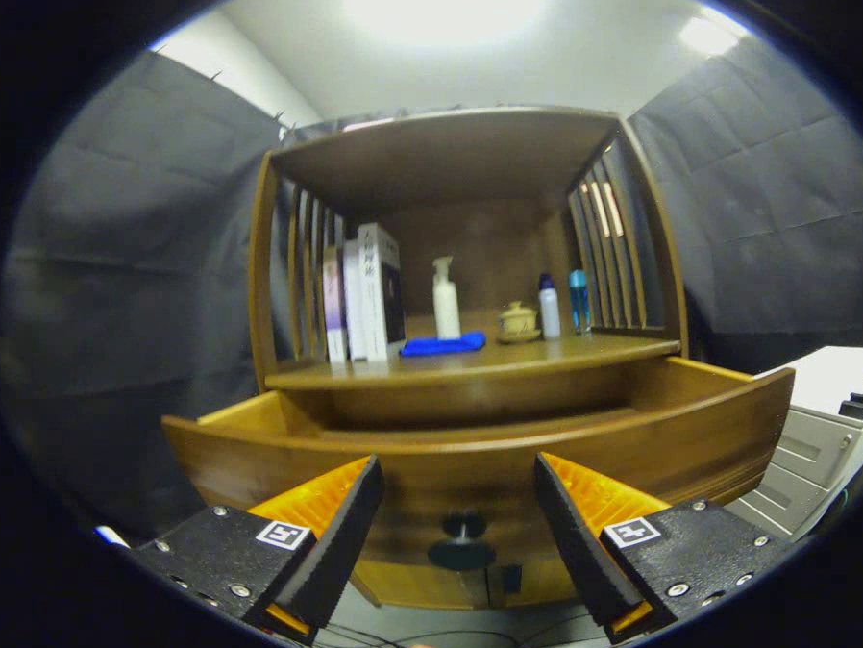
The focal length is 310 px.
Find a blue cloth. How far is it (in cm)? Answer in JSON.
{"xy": [443, 344], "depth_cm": 53.1}
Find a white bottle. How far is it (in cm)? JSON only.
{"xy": [446, 300], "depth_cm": 57.6}
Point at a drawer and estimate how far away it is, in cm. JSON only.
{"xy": [485, 454], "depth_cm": 14.7}
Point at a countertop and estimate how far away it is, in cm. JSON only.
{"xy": [476, 365], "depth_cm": 35.9}
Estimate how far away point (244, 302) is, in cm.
93.2
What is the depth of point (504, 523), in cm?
14.9
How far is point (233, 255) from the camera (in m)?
0.900
